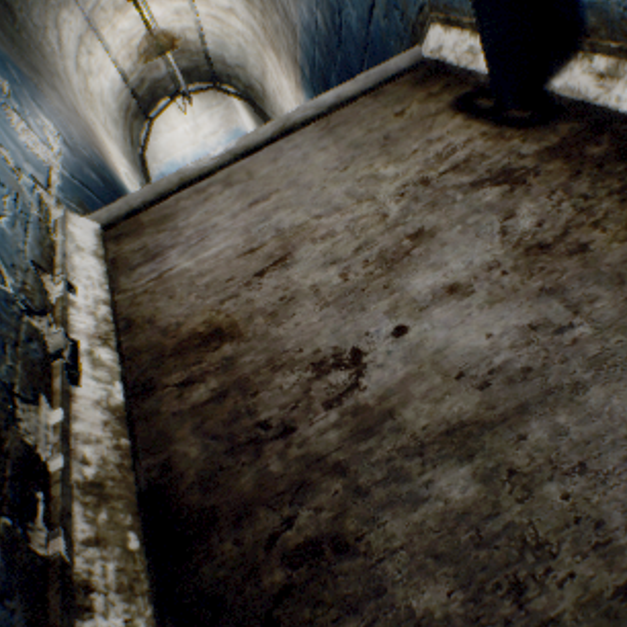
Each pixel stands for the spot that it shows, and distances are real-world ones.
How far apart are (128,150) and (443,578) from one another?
274 inches

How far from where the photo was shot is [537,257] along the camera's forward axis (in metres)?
1.47

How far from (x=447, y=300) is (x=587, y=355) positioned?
378 millimetres

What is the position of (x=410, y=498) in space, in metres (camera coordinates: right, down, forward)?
(0.17, 0.32, 1.08)

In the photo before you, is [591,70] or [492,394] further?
[591,70]

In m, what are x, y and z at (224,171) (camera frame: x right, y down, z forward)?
(-0.35, -0.57, 2.76)

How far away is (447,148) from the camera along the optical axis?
2101 millimetres

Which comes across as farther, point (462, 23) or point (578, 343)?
point (462, 23)

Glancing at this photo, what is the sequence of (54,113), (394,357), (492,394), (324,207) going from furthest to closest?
(54,113), (324,207), (394,357), (492,394)

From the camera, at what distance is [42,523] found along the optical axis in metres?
1.12

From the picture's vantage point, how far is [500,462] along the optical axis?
1067mm

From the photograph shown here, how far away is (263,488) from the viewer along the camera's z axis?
1.25m

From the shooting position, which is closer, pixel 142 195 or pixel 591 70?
pixel 591 70

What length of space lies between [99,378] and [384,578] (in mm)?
957

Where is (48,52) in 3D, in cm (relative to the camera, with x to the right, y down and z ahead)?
(-188, -186, 502)

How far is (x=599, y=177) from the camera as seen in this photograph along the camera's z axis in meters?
1.62

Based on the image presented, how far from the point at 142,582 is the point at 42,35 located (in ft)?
15.6

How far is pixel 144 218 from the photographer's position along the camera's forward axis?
8.83ft

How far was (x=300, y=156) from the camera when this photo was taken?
8.38 ft

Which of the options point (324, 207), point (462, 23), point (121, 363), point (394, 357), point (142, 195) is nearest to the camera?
point (394, 357)

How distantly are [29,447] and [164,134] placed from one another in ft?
34.3

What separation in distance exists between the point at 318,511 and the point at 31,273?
44.7 inches

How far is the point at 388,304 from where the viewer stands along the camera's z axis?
1.56 metres
